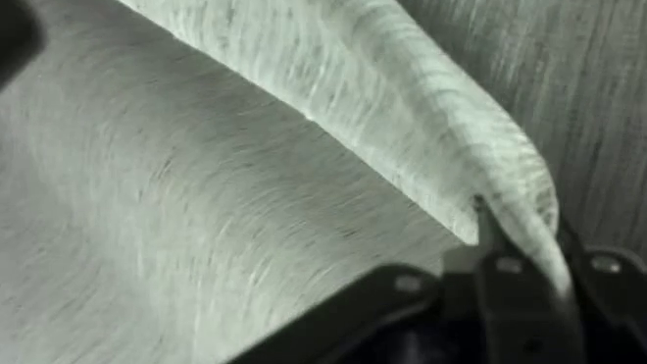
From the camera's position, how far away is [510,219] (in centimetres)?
14.5

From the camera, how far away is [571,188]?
182 mm

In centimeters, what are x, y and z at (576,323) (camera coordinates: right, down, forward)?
(4.1, 2.3, 11.6)

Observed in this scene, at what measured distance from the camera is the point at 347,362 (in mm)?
104

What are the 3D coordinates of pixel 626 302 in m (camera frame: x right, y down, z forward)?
(0.048, 0.019, 0.113)

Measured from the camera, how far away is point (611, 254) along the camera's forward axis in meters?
0.128

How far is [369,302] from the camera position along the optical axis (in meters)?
0.116

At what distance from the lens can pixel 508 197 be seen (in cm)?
15.2

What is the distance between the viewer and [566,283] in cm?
12.4

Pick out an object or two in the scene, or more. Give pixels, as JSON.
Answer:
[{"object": "curtain", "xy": [298, 3]}]

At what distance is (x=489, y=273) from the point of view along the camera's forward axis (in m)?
0.124
